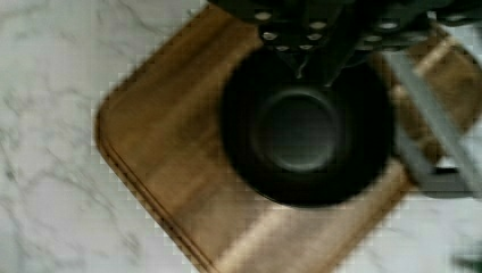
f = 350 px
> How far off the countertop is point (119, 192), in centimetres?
0.0
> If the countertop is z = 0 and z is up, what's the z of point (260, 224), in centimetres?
1.5
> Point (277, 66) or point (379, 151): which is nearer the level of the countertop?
point (277, 66)
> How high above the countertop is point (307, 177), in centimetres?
2.2
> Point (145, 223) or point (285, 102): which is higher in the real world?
point (285, 102)
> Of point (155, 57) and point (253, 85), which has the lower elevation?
point (155, 57)
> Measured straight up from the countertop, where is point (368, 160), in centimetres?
5.9
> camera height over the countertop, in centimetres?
40.6
